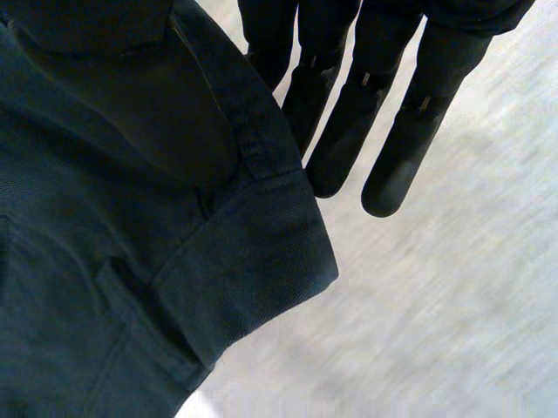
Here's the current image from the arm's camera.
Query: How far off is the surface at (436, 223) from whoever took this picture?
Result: Approximately 49.9 cm
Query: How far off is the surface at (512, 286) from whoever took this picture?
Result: Approximately 46.9 cm
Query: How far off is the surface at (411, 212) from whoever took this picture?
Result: Approximately 50.7 cm
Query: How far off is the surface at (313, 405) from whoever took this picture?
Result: Approximately 47.9 cm
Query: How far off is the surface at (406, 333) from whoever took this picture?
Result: Approximately 47.8 cm
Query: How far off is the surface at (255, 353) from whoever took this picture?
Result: Approximately 50.4 cm
